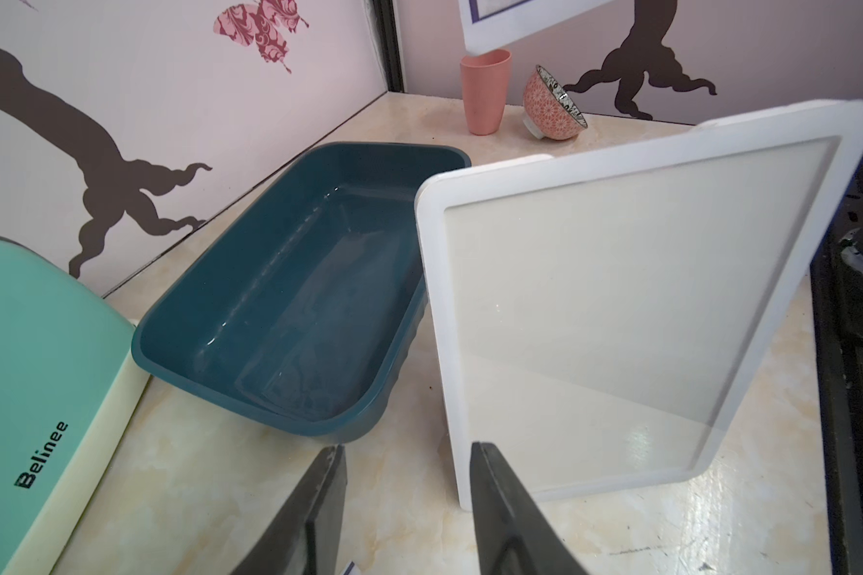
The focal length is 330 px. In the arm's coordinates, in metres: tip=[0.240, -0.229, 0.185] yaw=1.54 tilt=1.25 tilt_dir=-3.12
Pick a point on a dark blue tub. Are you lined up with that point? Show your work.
Dark blue tub: pixel (281, 329)
Where the gripper would land if it went straight down: (448, 552)
Offset right in the image ≈ -0.164 m
Offset up in the image ≈ 0.184 m
Image right, in the arm's axes = (cos(yaw), sin(yaw)) = (cos(1.54), sin(1.54)) = (0.031, 1.000)
Image up, in the arm's axes = (-sin(yaw), cos(yaw)) = (-1.000, 0.031)
Move = offset right × image right + offset up × image up = -0.164 × (0.031, 1.000) + 0.184 × (-1.000, 0.031) = (-0.189, -0.158) m
Target = tip + move = (0.240, -0.229) + (-0.189, -0.158) = (0.051, -0.387) m
Length of the move = √((-0.189)² + (-0.158)²) = 0.246 m
Lined up (within 0.02 m)? 0.246 ≥ 0.02, so no
